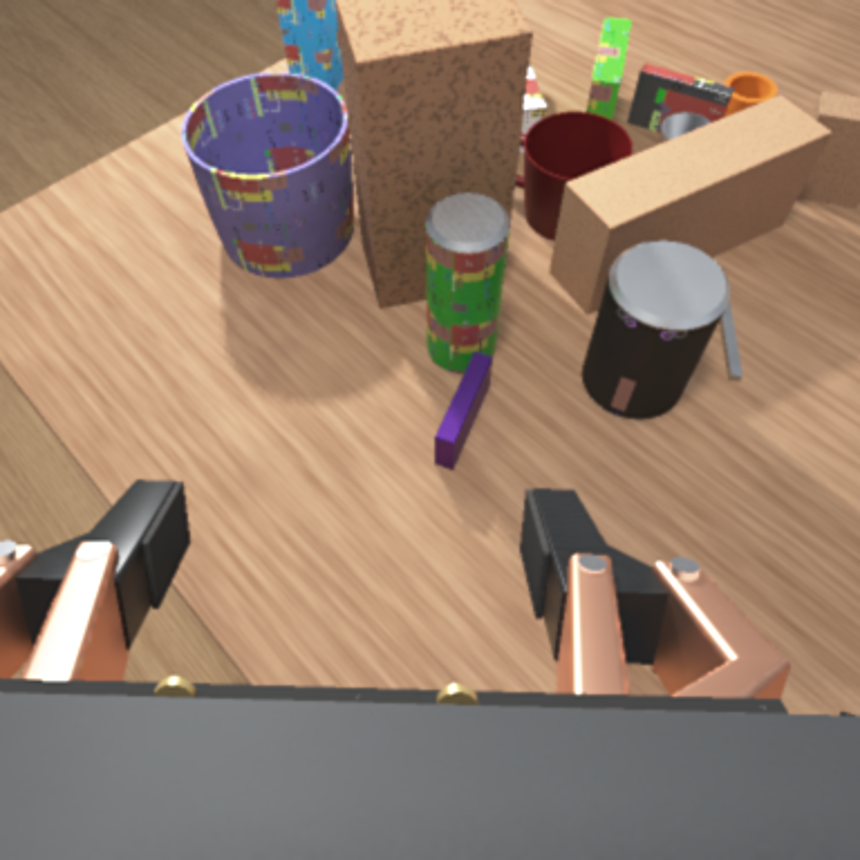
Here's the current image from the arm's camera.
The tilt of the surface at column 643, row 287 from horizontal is 0°.
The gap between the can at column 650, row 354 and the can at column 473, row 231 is 6.6 centimetres.
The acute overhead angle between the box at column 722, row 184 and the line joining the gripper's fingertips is 29°.
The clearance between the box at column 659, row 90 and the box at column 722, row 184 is 5.7 centimetres.
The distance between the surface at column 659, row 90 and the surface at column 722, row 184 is 18.7 centimetres.
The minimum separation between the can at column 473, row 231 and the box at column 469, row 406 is 0.6 centimetres.
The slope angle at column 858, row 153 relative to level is 90°.
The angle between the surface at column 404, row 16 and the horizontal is 0°.
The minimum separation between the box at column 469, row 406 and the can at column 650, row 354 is 6.8 centimetres.
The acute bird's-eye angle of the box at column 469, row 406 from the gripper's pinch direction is 68°.
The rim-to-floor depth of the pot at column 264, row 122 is 10.5 centimetres.
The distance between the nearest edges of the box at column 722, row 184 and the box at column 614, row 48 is 9.6 centimetres.
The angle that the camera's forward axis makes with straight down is 32°.
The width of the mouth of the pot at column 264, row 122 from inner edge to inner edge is 12.2 centimetres.
